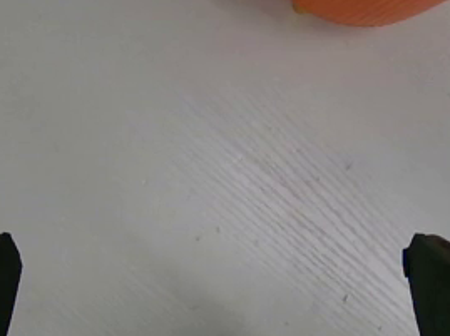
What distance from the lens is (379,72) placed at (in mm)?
412

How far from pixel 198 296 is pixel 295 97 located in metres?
0.131

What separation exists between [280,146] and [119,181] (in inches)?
3.82

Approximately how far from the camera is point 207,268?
0.372m

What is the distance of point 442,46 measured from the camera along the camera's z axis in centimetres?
42.6

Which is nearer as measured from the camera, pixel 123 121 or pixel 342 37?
pixel 123 121

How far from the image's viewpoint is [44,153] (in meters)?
0.353

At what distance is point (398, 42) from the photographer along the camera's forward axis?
41.8cm

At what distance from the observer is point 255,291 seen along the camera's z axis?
379 mm

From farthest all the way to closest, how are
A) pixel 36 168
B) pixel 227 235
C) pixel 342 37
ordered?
pixel 342 37 → pixel 227 235 → pixel 36 168

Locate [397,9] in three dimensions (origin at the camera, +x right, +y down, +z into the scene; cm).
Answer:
(9.1, -8.4, 34.5)

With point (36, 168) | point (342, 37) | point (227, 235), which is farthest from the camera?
point (342, 37)

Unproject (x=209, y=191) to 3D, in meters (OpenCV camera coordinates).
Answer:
(-0.008, 0.013, 0.376)

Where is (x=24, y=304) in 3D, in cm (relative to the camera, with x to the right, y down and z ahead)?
(-10.5, 7.2, 34.5)

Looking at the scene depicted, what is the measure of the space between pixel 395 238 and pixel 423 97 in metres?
0.092

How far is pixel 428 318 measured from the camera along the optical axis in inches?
5.27

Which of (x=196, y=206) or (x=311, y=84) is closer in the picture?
(x=196, y=206)

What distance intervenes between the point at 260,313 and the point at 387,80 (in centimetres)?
16.5

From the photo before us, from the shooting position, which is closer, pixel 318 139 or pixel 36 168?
pixel 36 168

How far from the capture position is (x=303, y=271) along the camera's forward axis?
0.387 m

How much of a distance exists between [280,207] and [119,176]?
0.096m

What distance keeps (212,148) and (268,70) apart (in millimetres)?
58

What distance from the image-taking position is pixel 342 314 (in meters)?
0.392
